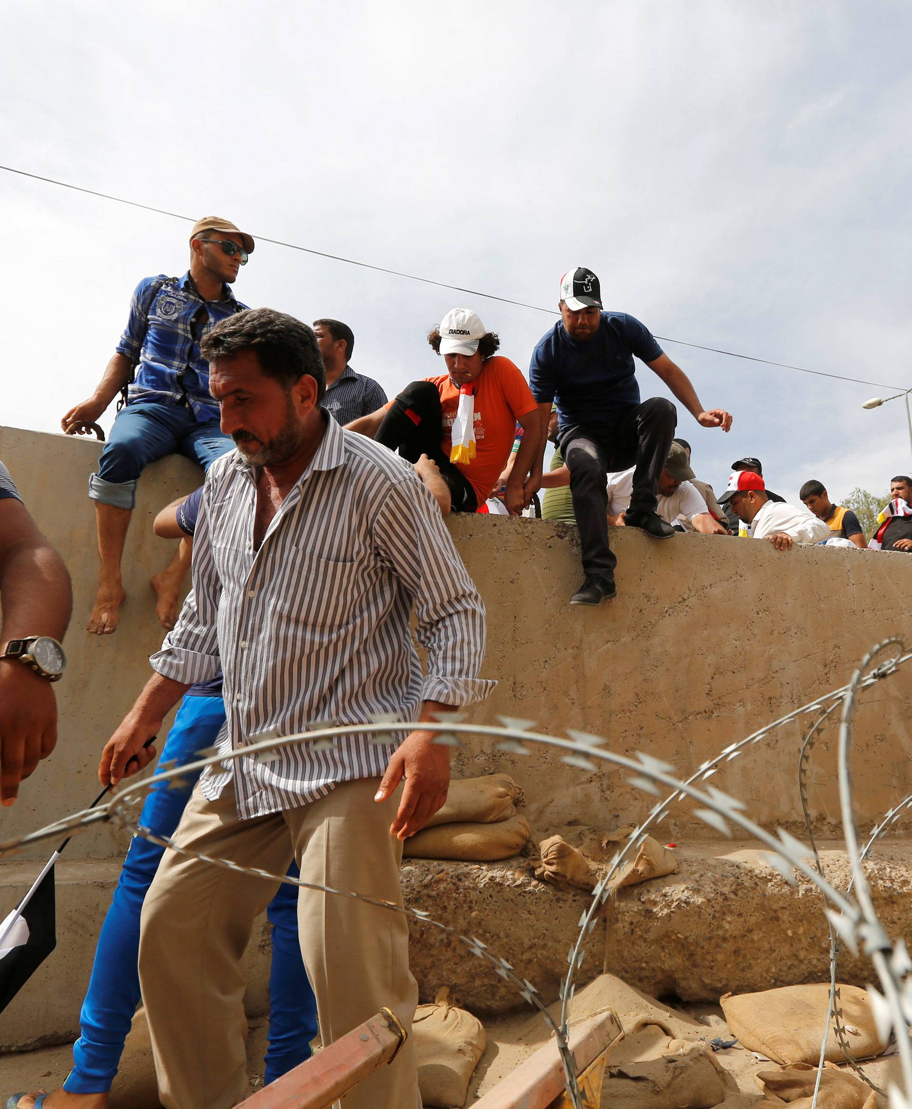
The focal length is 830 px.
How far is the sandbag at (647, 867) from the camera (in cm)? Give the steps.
Edges: (610, 861), (677, 861)
True size ≈ 28.2 cm
Apparent size = 677 − 610 = 67 px
Depth = focal length × true size / apparent size = 830 × 28.2 / 67 = 349.3 cm
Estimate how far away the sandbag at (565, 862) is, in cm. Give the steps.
Edges: (534, 866), (597, 881)
True size ≈ 26.5 cm
Apparent size = √((597 − 534)² + (881 − 866)²) = 65 px
Depth = focal length × true size / apparent size = 830 × 26.5 / 65 = 338.4 cm
